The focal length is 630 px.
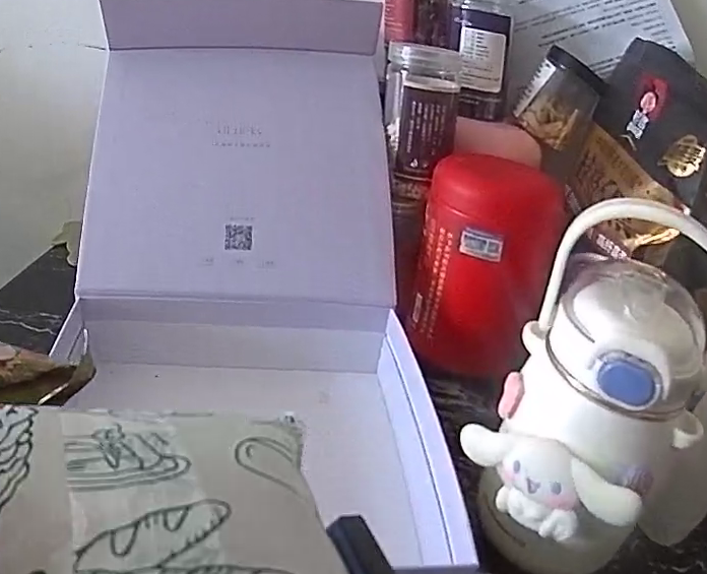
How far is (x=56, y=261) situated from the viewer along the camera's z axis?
562 mm

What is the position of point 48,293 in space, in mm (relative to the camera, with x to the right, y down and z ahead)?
(-269, 2, 507)

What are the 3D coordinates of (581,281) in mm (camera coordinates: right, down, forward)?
(112, -5, 291)

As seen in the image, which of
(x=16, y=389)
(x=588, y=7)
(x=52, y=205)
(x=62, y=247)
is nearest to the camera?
(x=16, y=389)

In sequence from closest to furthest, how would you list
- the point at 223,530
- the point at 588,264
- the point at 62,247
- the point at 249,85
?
1. the point at 223,530
2. the point at 588,264
3. the point at 249,85
4. the point at 62,247

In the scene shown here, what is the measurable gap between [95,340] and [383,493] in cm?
22.7

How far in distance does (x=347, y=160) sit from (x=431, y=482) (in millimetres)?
251

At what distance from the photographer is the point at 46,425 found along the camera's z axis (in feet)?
0.28

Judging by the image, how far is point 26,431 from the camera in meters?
0.08

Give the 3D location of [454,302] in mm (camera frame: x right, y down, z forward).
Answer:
(74, 10, 454)

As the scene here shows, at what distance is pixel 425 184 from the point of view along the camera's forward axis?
488mm

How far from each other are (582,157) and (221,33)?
31.8 cm

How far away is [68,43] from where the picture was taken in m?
0.62

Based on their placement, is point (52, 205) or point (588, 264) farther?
point (52, 205)

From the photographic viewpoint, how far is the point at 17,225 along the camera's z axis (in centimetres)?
73.4

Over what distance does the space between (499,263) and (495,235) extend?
2.1 cm

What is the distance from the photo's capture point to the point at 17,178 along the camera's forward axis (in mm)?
702

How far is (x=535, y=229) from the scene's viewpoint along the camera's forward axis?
1.397 ft

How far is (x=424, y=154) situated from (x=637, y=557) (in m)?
0.32

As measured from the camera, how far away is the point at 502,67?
1.664 ft

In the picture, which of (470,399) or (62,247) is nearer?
(470,399)

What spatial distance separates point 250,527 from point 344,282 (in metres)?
0.36
